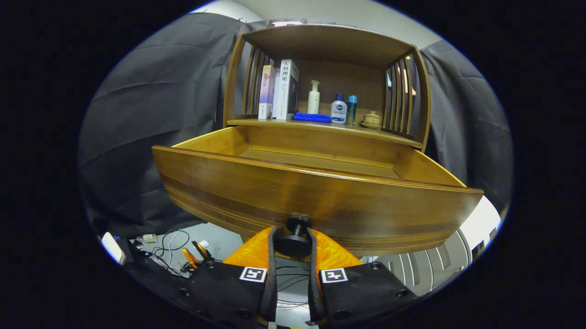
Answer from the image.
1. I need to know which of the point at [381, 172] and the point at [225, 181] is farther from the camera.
point at [381, 172]
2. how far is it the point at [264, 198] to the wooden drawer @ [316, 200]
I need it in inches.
2.1
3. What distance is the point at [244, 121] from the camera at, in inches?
14.4
